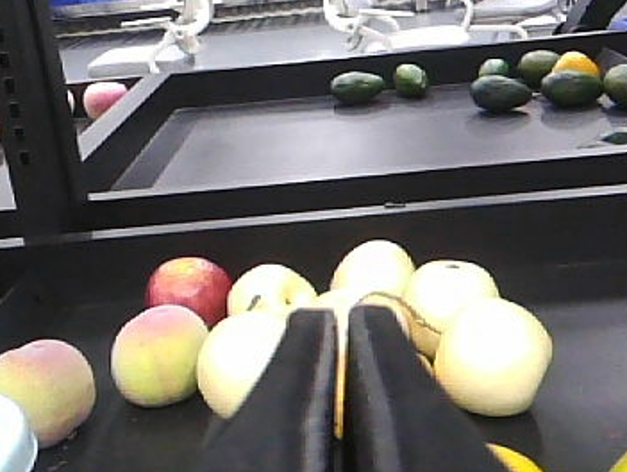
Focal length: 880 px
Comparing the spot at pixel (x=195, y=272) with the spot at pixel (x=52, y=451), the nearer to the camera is the spot at pixel (x=52, y=451).
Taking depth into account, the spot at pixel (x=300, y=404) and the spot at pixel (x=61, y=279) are 32.7 inches apart.
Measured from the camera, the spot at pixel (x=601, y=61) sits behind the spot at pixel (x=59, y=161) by 25.1 inches.
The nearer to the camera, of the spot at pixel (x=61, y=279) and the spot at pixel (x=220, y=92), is the spot at pixel (x=61, y=279).
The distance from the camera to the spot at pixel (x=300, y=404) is 3.6 inches.
